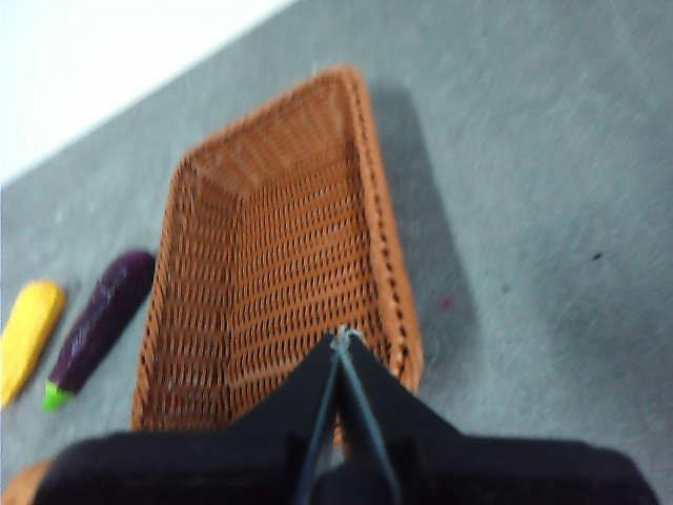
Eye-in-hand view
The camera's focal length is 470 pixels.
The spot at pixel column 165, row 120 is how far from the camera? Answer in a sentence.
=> From the viewpoint of this photo, the spot at pixel column 165, row 120 is 641 mm away.
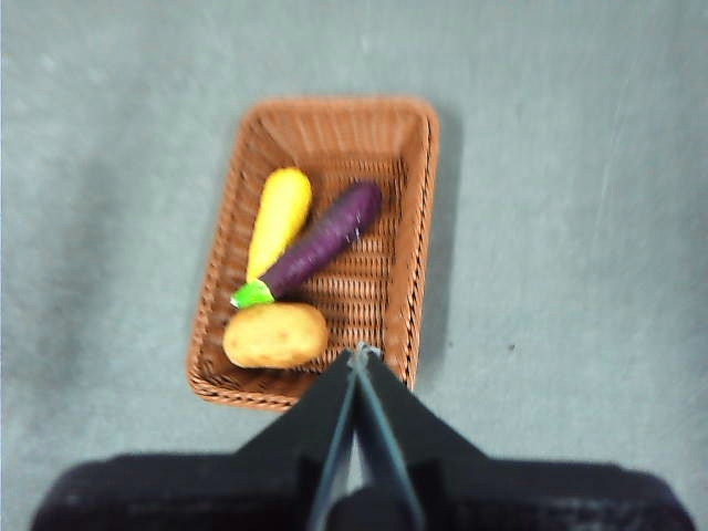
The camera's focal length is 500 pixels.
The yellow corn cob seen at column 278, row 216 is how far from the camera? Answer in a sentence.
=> From the viewpoint of this photo, the yellow corn cob seen at column 278, row 216 is 453 mm away.
